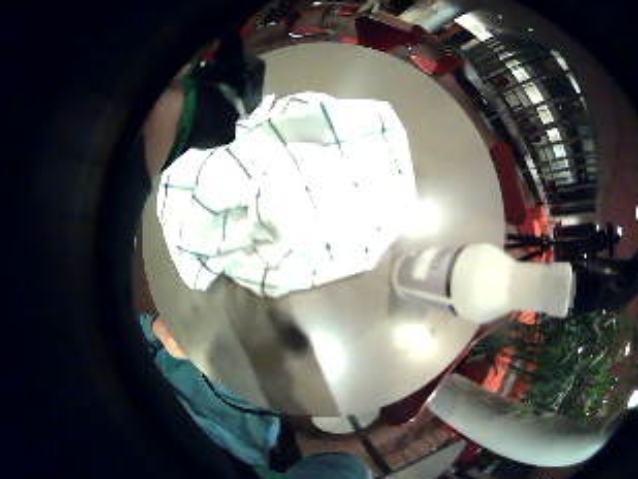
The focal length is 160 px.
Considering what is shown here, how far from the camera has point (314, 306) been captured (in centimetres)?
21.1

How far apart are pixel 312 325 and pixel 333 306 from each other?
0.132 ft

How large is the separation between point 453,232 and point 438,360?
258 millimetres

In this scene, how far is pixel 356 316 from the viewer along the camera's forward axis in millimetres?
207

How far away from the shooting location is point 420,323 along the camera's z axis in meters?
0.20

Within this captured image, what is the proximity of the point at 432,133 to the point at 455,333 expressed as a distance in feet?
1.40

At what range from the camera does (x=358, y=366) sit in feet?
0.64

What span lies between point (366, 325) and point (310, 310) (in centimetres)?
8.5

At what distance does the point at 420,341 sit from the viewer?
0.19 meters

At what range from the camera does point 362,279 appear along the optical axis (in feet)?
0.68

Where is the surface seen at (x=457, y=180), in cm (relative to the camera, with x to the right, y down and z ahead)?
(26.7, -12.7, 22.0)

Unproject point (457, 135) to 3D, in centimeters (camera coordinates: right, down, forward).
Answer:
(31.3, -27.0, 23.3)

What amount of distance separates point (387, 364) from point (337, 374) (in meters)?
0.08

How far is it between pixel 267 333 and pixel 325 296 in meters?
0.10

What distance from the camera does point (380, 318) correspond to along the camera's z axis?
0.20 m

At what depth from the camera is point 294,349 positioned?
0.20m

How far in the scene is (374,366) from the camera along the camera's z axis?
0.635 feet

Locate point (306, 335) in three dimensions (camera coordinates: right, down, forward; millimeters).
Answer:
(-24, 136, 203)
